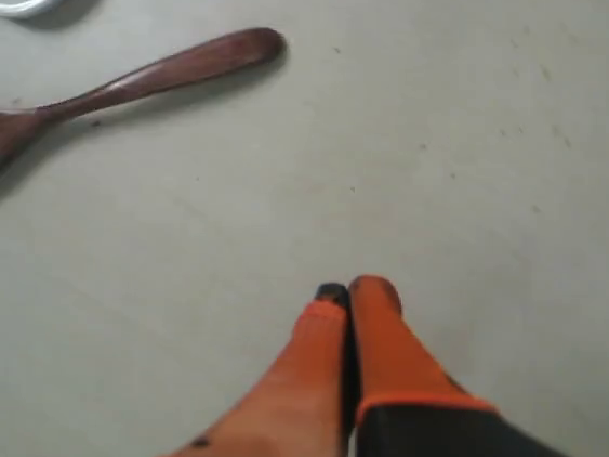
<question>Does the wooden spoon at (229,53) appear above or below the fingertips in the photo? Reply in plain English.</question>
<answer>The wooden spoon at (229,53) appears above the fingertips in the photo.</answer>
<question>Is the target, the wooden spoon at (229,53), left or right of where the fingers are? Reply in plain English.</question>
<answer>The side of the gripper that the wooden spoon at (229,53) is on is the left.</answer>
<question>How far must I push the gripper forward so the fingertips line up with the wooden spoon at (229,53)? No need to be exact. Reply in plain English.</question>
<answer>Projected onto the approach axis, the distance from the fingertips to the wooden spoon at (229,53) comes to 11 centimetres.</answer>
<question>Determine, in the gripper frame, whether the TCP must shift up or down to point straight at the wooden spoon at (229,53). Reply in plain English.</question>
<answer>To aim directly at the wooden spoon at (229,53), the end effector must shift, in its own frame, up.</answer>
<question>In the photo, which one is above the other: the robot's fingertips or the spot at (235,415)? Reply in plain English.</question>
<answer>The robot's fingertips appear above the spot at (235,415) in the photo.</answer>
